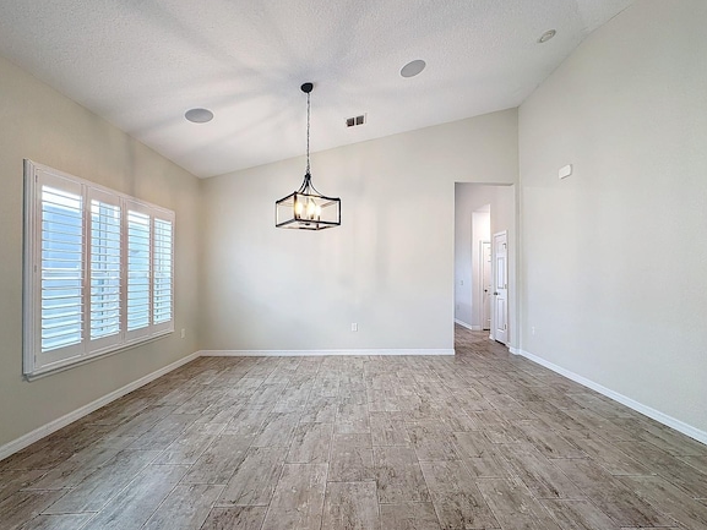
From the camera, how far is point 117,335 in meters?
3.55

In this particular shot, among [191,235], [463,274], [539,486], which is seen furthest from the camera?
[463,274]

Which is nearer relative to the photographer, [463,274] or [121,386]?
[121,386]

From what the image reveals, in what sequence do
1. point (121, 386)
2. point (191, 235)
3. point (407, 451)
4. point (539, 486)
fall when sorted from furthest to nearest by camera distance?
point (191, 235)
point (121, 386)
point (407, 451)
point (539, 486)

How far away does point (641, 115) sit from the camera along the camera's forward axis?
3070 mm

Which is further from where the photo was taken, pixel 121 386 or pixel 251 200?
pixel 251 200

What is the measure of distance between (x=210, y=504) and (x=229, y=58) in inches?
131

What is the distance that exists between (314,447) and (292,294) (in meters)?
3.22

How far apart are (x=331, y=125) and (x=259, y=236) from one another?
2.12m

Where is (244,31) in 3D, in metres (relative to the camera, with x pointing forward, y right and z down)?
(2.67, -0.86, -1.85)

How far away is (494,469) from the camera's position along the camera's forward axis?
6.93 ft

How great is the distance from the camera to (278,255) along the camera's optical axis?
5478 mm

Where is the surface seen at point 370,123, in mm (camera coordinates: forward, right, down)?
(4865, 265, -2090)

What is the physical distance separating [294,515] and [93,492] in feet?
4.10

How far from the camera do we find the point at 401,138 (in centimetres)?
553

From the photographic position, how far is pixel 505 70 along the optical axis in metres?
4.17

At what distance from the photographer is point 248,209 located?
5493 millimetres

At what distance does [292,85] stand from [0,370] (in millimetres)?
3416

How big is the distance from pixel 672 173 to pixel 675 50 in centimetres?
103

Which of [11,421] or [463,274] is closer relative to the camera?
[11,421]

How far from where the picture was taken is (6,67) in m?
2.48

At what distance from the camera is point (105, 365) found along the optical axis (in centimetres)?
342

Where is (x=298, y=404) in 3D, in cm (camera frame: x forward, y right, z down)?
(332, -56, 143)
